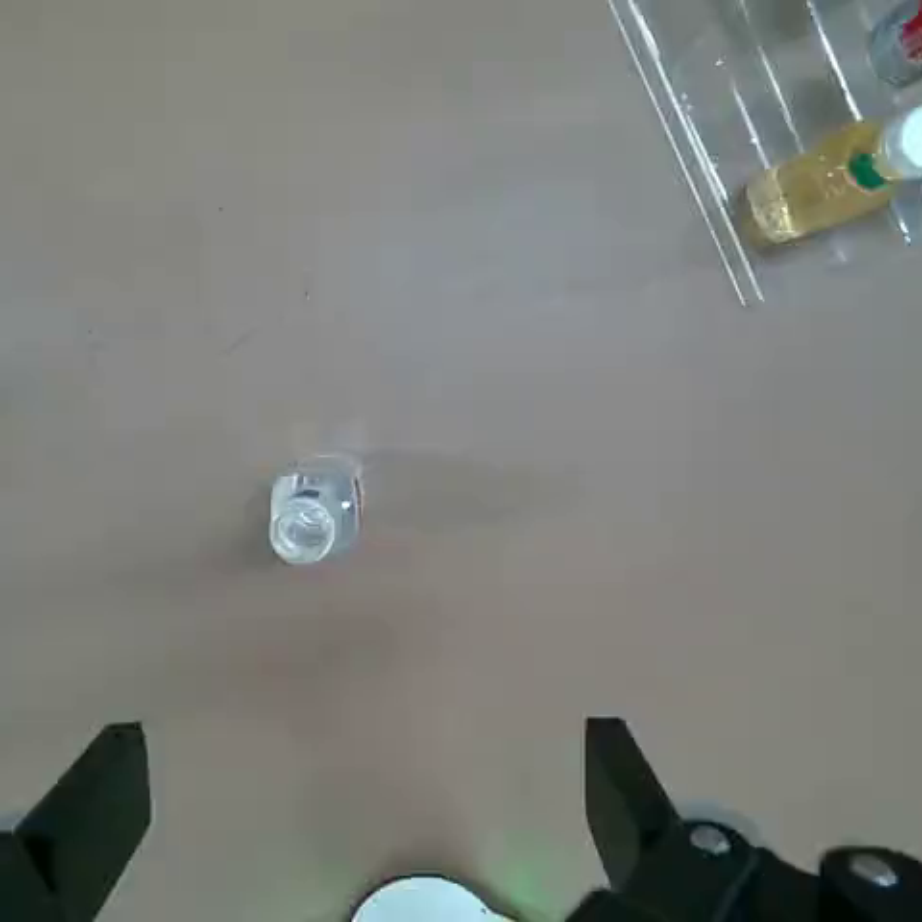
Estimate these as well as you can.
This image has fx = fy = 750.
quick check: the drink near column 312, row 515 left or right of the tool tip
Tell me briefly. Left, as far as I can tell.
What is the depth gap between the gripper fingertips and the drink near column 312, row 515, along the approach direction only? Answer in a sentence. The drink near column 312, row 515 is 13.4 inches ahead.
